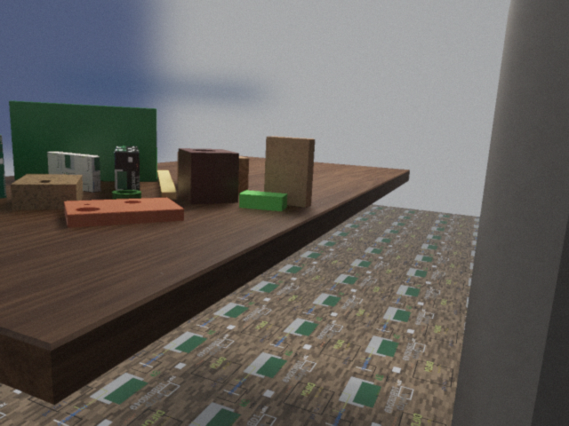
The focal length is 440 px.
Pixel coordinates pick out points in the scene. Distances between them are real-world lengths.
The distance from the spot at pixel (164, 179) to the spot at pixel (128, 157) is 12.9 cm.
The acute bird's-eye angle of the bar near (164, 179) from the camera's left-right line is 73 deg.
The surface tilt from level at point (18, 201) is 90 deg.
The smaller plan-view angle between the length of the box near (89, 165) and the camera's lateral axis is 26 deg.
